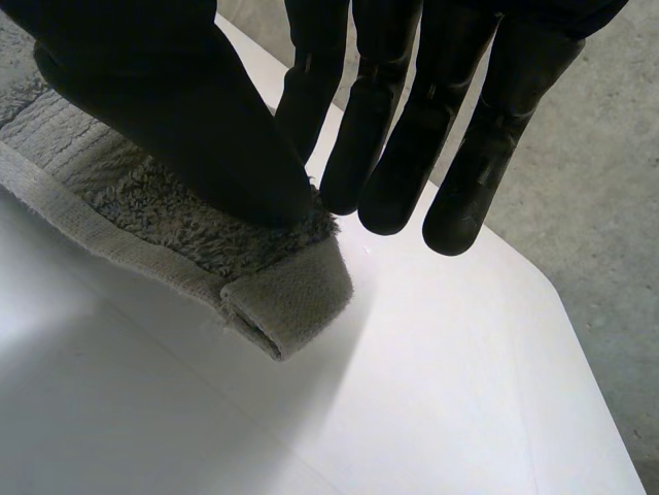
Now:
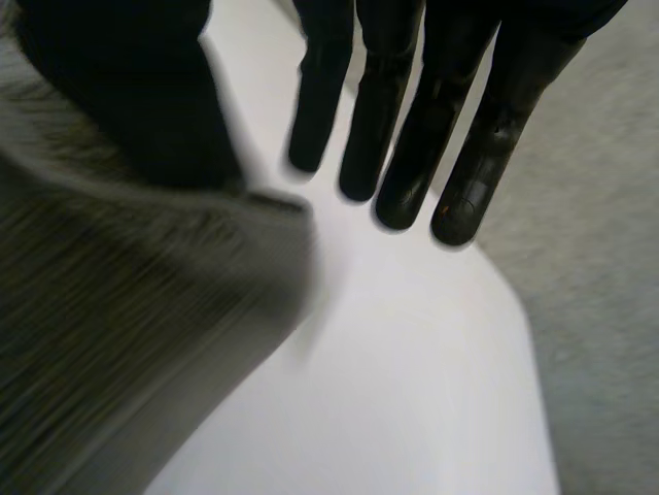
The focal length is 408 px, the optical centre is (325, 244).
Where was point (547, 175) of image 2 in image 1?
[545, 161]
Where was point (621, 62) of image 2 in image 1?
[584, 55]
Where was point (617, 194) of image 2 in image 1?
[610, 165]
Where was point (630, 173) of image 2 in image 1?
[617, 145]
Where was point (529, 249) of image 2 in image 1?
[545, 228]
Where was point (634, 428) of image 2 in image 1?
out of view
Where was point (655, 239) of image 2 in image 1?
[655, 197]
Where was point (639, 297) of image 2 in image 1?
[656, 252]
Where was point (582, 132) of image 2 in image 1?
[566, 118]
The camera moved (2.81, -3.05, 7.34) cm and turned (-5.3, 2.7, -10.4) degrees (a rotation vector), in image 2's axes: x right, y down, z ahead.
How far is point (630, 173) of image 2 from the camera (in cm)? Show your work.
Same point in image 1: (617, 145)
Lens distortion: small
Without the rotation = (617, 145) rotated by (5.3, -2.7, 10.4) degrees = (611, 161)
Disparity in x = 611 - 630 = -19 px
Pixels from centre = 611 - 325 = 286 px
Depth = (focal length · move right - pixels from centre · move ahead) / disparity = (408 · 2.81 - 286 · 7.34) / (-19) = (1146.48 - 2099.24) / (-19) = -952.76 / (-19) = 50.1 cm
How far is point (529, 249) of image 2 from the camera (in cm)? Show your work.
Same point in image 1: (545, 228)
Lens distortion: small
Without the rotation = (545, 228) rotated by (5.3, -2.7, 10.4) degrees = (524, 229)
Disparity in y = 229 - 249 = -20 px
Pixels from centre = 229 - 244 = -15 px
Depth = (focal length · move down - pixels from centre · move ahead) / disparity = (408 · (-3.05) - (-15) · 7.34) / (-20) = (-1244.4 - (-110.1)) / (-20) = -1134.3 / (-20) = 56.7 cm
